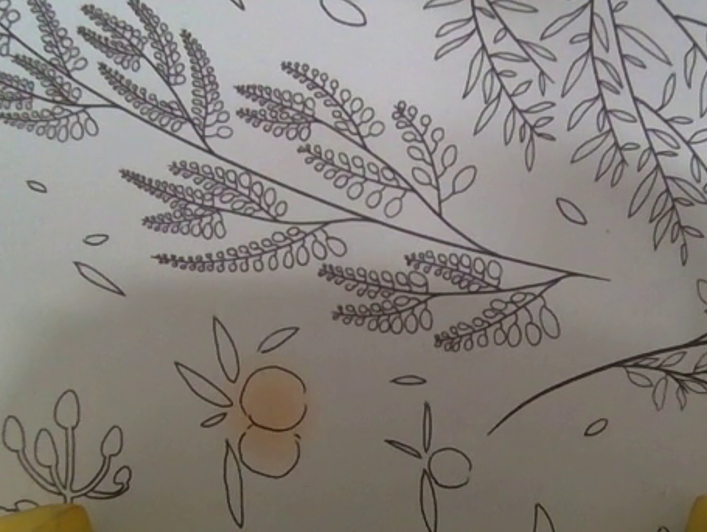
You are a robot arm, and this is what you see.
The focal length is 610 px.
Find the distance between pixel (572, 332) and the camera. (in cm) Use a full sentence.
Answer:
The camera sees pixel (572, 332) at a depth of 9.2 centimetres.
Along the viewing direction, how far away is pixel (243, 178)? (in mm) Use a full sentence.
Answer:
In this image, the depth of pixel (243, 178) is roughly 97 millimetres.
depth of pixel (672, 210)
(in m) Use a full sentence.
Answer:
Pixel (672, 210) sits 0.093 metres from the camera.
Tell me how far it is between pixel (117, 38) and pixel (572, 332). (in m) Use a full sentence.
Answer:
The distance from pixel (117, 38) to pixel (572, 332) is 0.085 metres.
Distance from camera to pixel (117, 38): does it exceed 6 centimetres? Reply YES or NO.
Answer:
YES
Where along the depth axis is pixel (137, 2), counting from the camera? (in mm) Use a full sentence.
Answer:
Pixel (137, 2) has a depth from the camera of 99 millimetres.
